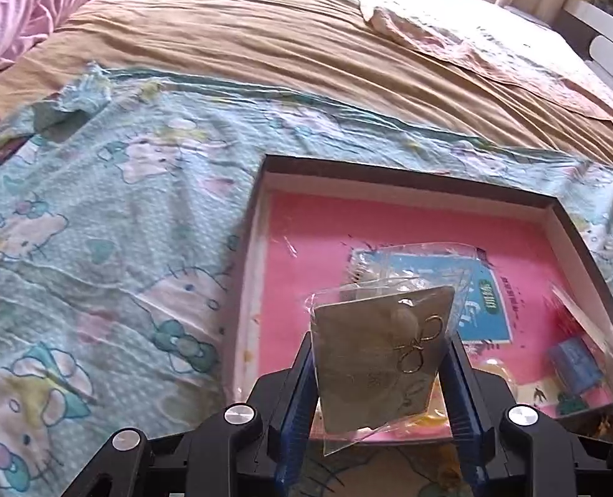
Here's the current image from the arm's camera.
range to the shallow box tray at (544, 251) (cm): 33.1
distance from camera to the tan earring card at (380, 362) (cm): 10.0
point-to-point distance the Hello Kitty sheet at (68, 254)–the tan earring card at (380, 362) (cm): 27.5
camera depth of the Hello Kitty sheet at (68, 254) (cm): 27.0
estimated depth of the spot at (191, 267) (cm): 27.0
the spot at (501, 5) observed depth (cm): 196.9
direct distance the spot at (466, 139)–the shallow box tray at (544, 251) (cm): 18.9
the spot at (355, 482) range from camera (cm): 18.9
